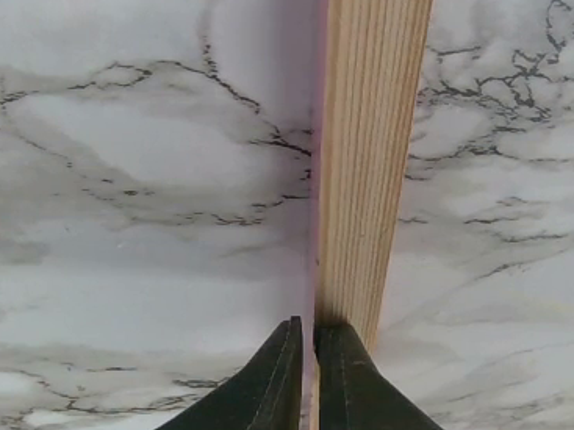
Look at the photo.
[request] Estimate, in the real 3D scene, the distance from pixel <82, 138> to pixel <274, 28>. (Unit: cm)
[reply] 4.6 centimetres
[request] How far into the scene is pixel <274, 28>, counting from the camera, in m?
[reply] 0.116 metres
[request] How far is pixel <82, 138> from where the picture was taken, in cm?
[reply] 13.1 centimetres
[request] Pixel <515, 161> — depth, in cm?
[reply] 13.9 centimetres
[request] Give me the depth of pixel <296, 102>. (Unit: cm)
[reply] 12.7 centimetres
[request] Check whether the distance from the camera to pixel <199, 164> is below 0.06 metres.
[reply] no
